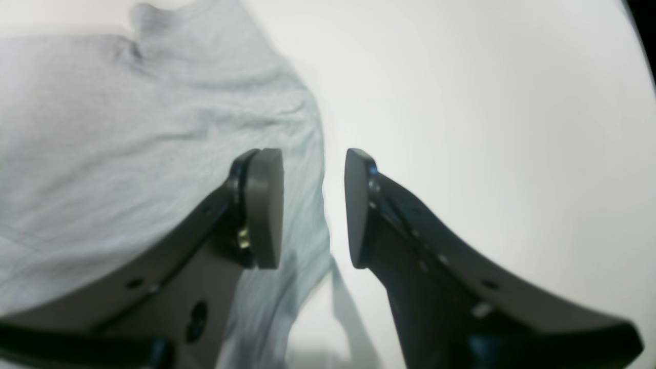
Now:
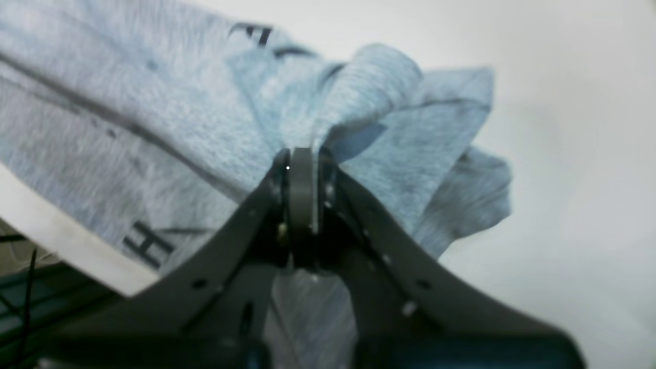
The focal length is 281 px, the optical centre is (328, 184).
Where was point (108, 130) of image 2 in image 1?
out of view
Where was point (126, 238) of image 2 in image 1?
out of view
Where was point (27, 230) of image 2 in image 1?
out of view
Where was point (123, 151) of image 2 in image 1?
out of view
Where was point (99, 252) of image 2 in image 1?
out of view
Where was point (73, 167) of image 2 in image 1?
out of view
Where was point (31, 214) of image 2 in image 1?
out of view
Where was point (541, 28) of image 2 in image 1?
[315, 140]
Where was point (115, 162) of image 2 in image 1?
out of view
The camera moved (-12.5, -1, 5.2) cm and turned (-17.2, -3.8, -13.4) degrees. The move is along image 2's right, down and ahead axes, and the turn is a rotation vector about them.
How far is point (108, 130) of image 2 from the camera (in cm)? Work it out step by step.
Match in image 1: out of view, so can't triangulate
Depth by eye ≈ 18.6 cm
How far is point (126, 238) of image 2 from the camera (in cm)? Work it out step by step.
Match in image 1: out of view, so can't triangulate
Depth by eye ≈ 18.3 cm
